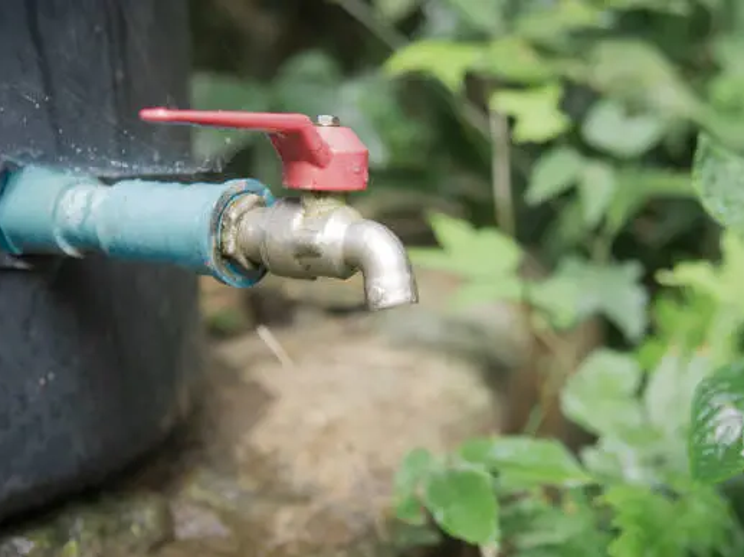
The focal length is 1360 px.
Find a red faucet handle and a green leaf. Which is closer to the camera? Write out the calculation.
Red faucet handle: pixel (292, 146), depth ~ 50.8 cm
Green leaf: pixel (527, 461), depth ~ 61.3 cm
Comparison: 50.8 < 61.3
Closer: red faucet handle
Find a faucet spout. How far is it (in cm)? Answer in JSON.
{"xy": [321, 246], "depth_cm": 49.5}
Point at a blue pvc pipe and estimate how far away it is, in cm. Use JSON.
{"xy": [121, 219], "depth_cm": 51.1}
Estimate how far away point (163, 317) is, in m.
0.616
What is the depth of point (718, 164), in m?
0.578
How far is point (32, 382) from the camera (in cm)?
54.9
